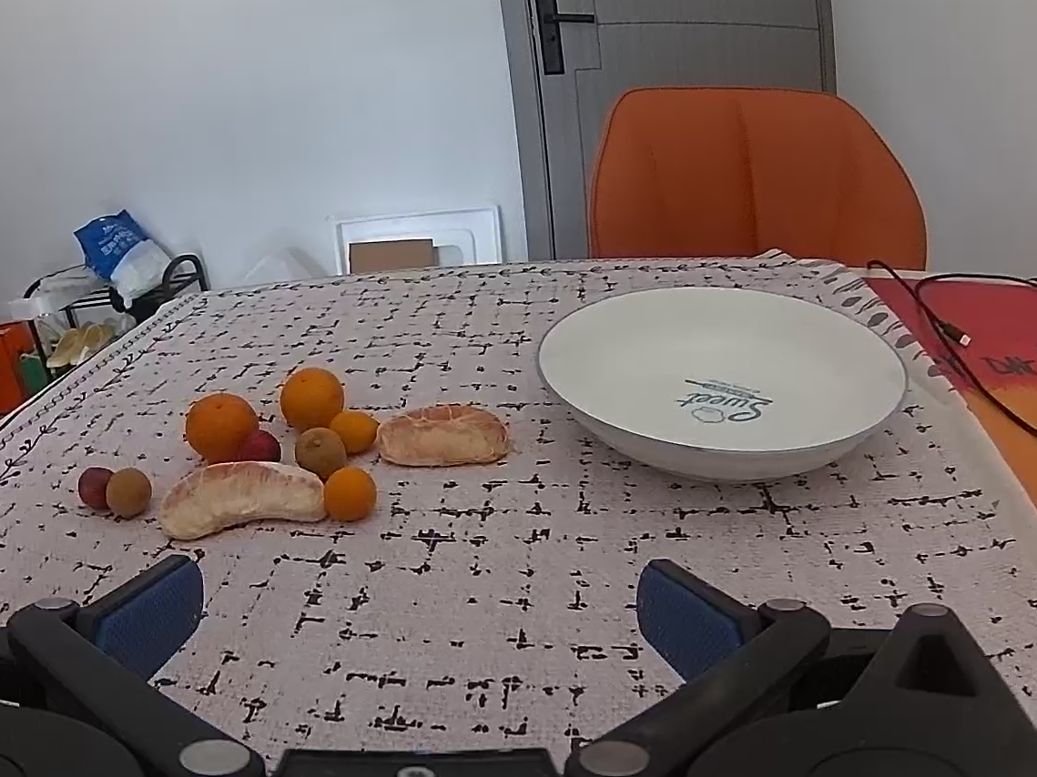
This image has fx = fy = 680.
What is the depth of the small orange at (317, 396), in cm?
39.2
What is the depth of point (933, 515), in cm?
24.5
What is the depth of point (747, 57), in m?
1.456
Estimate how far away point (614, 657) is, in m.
0.221
